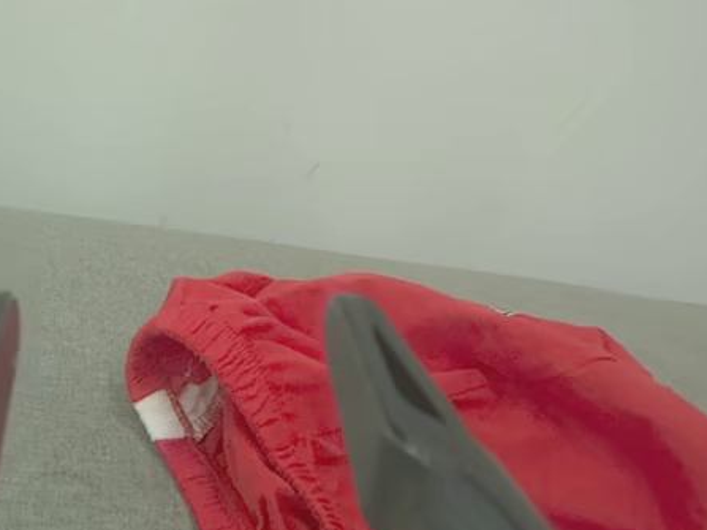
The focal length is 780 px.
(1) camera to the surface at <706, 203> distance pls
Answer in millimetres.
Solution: I'd say 847 mm.
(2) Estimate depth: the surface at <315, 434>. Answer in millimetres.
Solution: The surface at <315, 434> sits about 271 mm away.
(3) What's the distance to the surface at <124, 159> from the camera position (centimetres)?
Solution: About 63.3 cm.
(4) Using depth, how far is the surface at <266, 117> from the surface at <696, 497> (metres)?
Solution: The distance is about 0.457 m.
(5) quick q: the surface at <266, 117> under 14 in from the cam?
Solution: no
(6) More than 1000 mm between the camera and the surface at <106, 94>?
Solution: no
